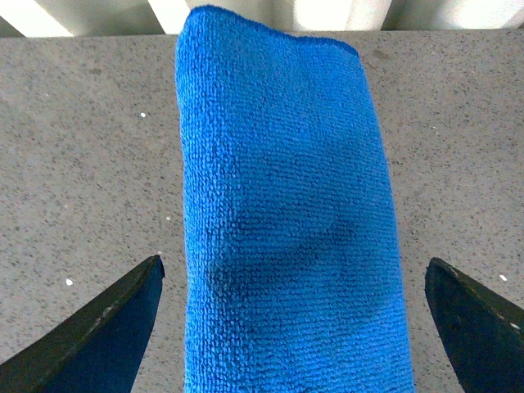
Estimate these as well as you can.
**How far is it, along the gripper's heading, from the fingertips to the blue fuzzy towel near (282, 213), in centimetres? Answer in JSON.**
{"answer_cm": 3.4}

